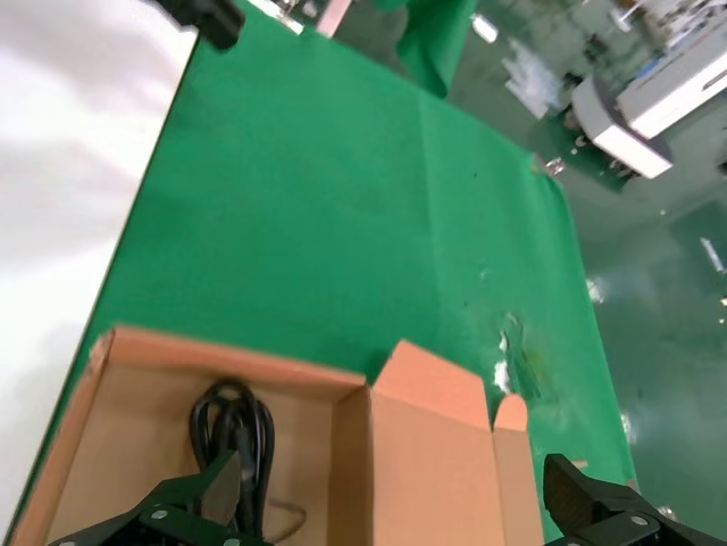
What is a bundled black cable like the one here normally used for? It is normally used to carry power or signals to a device.
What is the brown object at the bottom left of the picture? It is an open cardboard box.
How far back from the box lid at column 433, row 454 is the spot at column 594, row 388 along the optical axis? Reply in plain English. The spot at column 594, row 388 is 20.1 centimeters farther back.
which is nearer, the spot at column 262, row 374 or the spot at column 448, row 314
Reply in plain English. The spot at column 262, row 374 is closer.
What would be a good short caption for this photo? Gripper over an open cardboard box
